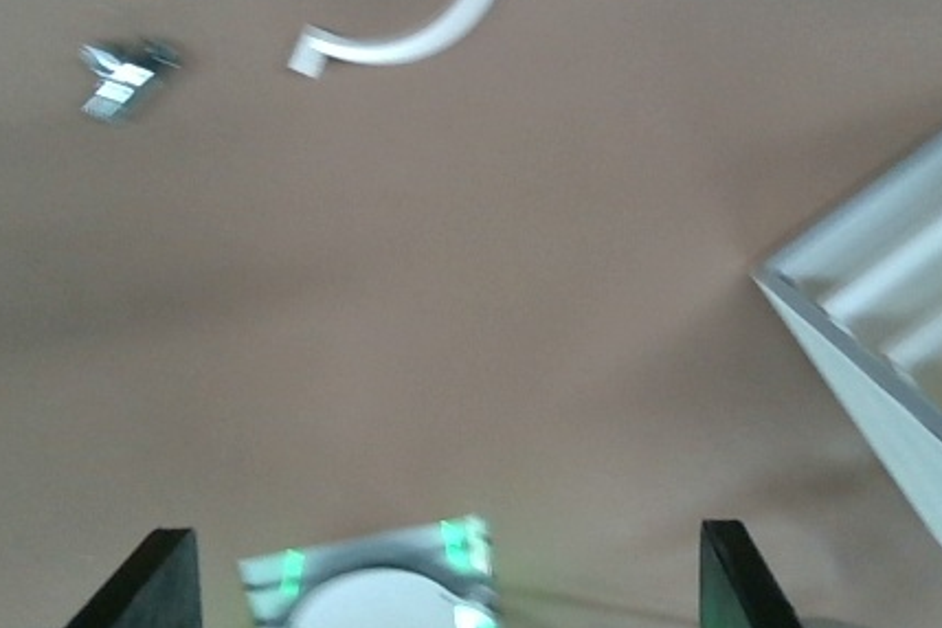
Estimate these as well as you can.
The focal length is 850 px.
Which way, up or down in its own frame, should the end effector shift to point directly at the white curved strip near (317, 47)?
up
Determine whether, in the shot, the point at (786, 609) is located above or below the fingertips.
below
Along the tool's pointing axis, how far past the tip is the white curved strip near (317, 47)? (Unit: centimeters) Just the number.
37.9
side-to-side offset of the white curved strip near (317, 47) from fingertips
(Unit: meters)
0.109 to the left
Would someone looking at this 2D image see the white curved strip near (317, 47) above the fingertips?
yes
